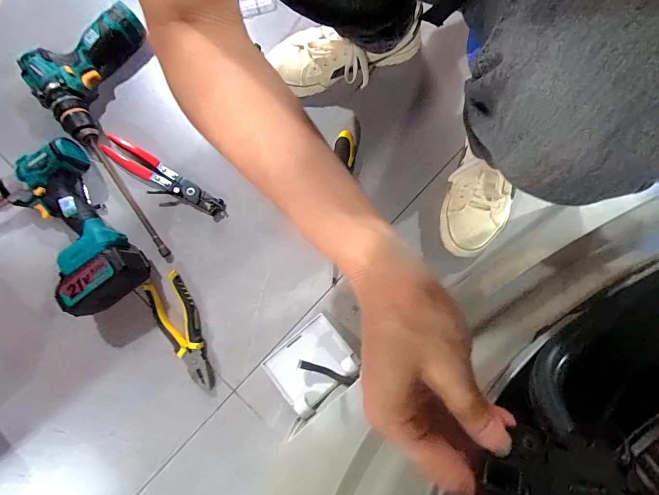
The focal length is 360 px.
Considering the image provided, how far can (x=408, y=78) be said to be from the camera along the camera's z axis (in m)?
0.583

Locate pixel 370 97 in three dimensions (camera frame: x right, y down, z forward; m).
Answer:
(0.066, -0.241, 0.576)

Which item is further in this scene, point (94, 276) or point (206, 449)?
point (206, 449)

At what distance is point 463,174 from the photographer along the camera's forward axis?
20.35 inches

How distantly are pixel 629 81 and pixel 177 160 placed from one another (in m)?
0.570

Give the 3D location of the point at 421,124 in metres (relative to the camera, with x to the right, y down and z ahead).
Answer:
(0.153, -0.203, 0.594)

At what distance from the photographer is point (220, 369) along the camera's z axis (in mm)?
526

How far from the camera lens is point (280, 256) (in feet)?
1.873

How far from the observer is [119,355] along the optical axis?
51.3cm

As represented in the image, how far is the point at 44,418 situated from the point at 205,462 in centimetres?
24.5

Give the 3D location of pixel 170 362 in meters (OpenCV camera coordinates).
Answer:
(-0.236, 0.170, 0.531)

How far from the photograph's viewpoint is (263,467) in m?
0.512

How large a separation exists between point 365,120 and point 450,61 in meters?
0.168

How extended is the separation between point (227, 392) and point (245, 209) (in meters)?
0.279

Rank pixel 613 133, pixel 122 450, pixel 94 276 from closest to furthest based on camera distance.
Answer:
pixel 613 133, pixel 94 276, pixel 122 450

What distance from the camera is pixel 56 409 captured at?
1.728 ft

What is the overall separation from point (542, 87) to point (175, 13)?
0.226 m

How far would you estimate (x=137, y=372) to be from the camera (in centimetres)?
51.5

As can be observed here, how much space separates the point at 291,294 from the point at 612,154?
44.5 cm

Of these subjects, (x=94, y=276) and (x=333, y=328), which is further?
(x=333, y=328)

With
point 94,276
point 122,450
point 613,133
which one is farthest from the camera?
point 122,450

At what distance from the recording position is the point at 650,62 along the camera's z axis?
0.503 ft

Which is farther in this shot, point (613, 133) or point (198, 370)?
point (198, 370)
